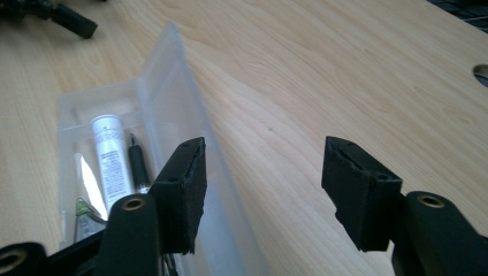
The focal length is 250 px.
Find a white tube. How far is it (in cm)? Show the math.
Pixel: (112, 155)
Edge pixels: (99, 164), (126, 160)
Size in pixels = √((126 − 99)² + (164 − 160)²) = 27 px
Actual size ≈ 2.0 cm
Distance = focal length × actual size ÷ size in pixels = 250 × 2.0 ÷ 27 = 18.5 cm
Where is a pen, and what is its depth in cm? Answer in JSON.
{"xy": [138, 165], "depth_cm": 20.7}
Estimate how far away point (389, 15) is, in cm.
36.7
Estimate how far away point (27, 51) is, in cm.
28.6
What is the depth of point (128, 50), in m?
0.296
